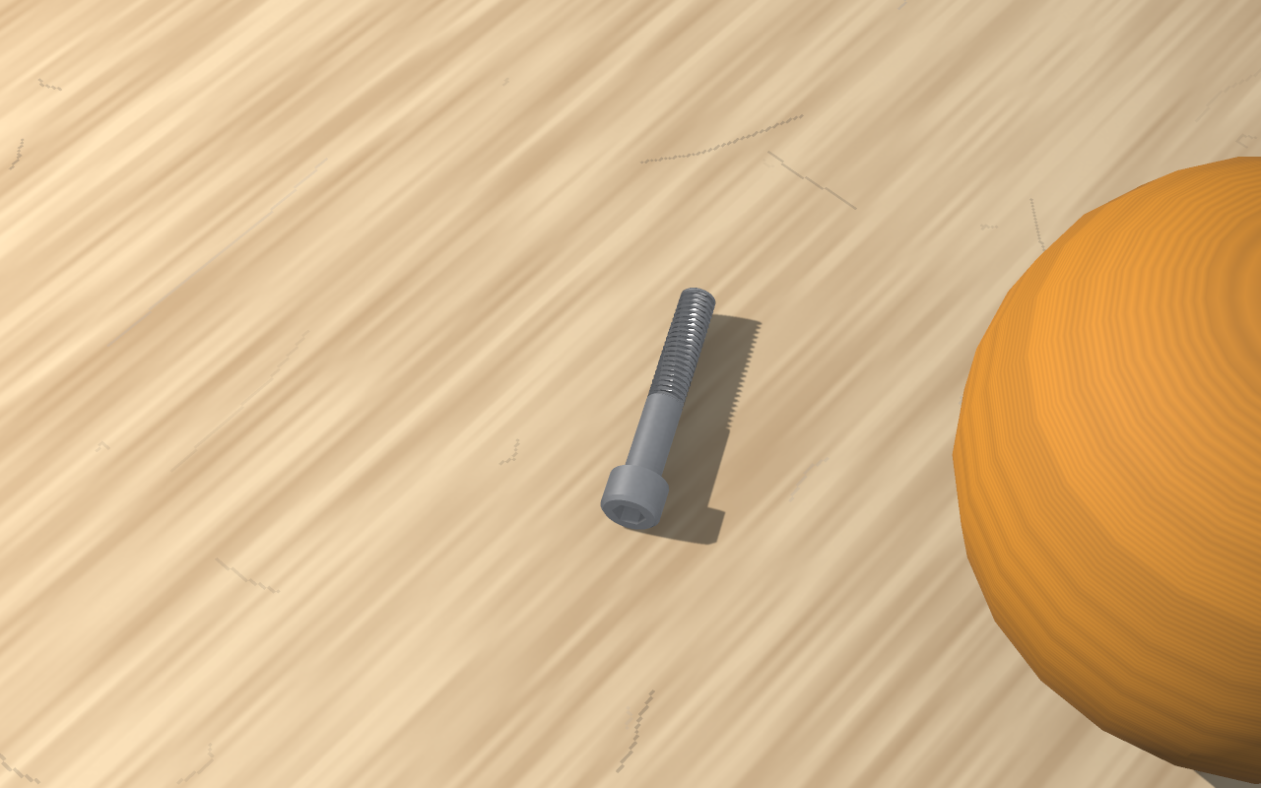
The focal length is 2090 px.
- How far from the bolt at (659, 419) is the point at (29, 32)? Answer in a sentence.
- From the point at (29, 32) to the bolt at (659, 419) it is 138 mm.
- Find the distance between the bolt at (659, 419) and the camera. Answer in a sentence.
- The bolt at (659, 419) lies at roughly 319 mm from the camera.
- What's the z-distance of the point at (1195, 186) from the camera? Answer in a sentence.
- Seen from the camera, the point at (1195, 186) lies at a depth of 267 mm.
